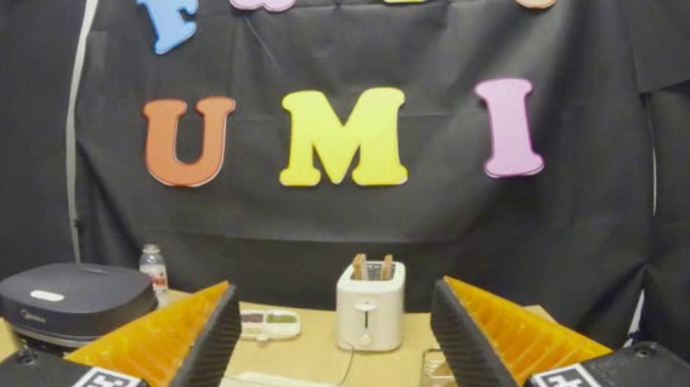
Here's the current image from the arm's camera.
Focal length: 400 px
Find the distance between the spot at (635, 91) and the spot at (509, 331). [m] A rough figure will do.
1.24
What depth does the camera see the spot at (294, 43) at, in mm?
1111
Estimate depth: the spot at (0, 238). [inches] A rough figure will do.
36
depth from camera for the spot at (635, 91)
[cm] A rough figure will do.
93
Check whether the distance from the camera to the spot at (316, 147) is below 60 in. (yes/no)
yes
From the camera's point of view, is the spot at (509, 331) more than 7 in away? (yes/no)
no
